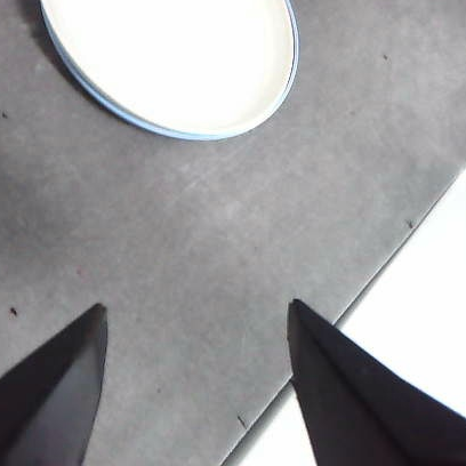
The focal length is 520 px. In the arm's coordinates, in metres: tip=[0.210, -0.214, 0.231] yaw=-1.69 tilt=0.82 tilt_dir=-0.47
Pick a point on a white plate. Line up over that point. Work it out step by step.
White plate: pixel (169, 21)
Going straight down, the gripper lands at: (78, 375)
Gap right in the image ≈ 0.044 m
Gap up in the image ≈ 0.258 m
Image right, in the arm's axes = (cos(yaw), sin(yaw)) = (cos(-1.69), sin(-1.69)) = (-0.119, -0.993)
Image up, in the arm's axes = (-sin(yaw), cos(yaw)) = (0.993, -0.119)
Move = gap right * image right + gap up * image up = 0.044 * (-0.119, -0.993) + 0.258 * (0.993, -0.119) = (0.251, -0.074) m
Target = tip + move = (0.210, -0.214) + (0.251, -0.074) = (0.461, -0.288) m
Distance to move = sqrt(0.251^2 + (-0.074)^2) = 0.262 m
Lined up already (within 0.02 m)? 0.262 >= 0.02, so no
